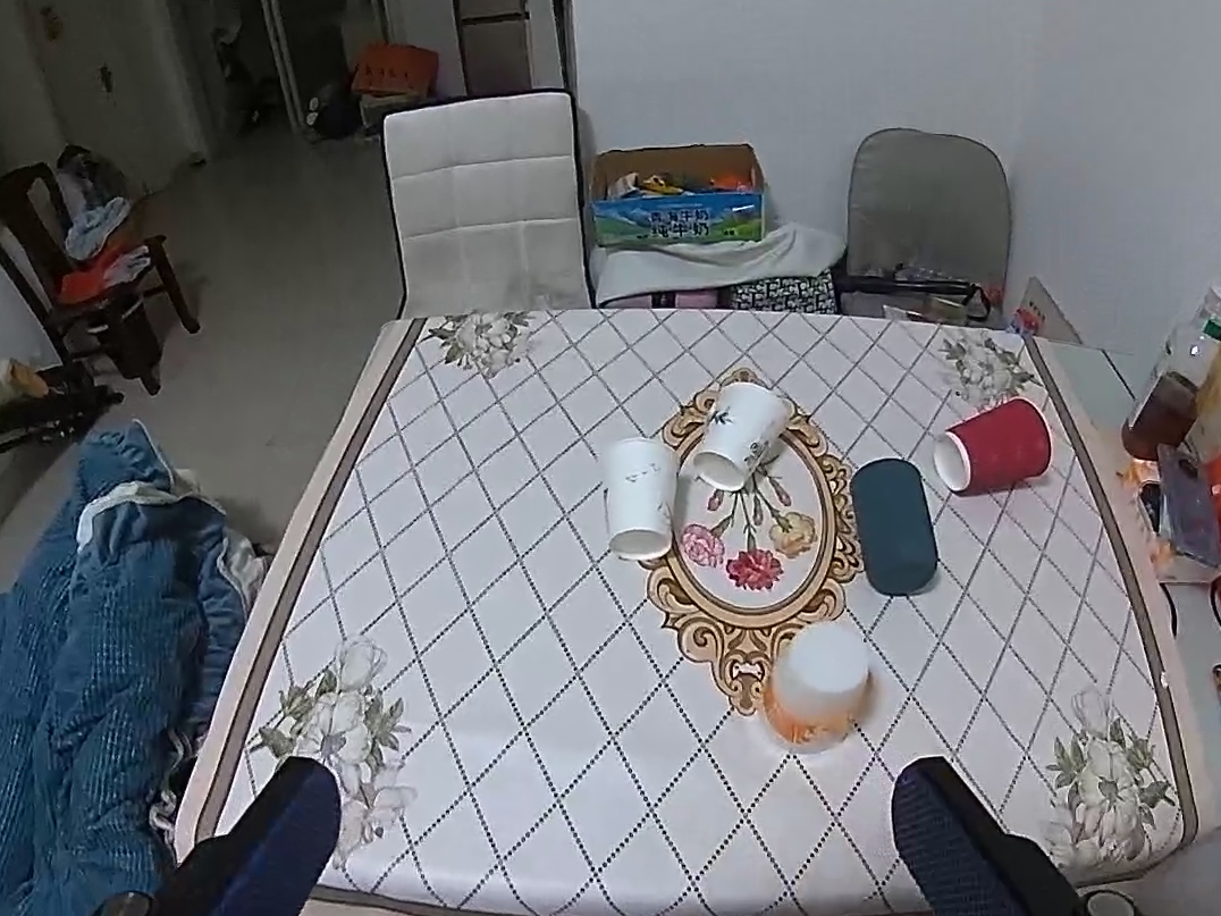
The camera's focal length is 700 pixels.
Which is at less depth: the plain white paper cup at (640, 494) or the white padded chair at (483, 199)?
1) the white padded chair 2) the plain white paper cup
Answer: 2)
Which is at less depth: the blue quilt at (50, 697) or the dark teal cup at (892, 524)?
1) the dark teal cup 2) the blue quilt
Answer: 1)
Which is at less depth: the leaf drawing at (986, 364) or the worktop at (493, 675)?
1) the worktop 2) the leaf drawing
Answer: 1)
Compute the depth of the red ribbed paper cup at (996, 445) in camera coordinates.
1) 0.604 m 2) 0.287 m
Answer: 1)
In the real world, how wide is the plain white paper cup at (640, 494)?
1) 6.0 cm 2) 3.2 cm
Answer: 1)
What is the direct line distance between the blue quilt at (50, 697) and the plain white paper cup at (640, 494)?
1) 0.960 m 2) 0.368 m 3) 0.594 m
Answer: 1)
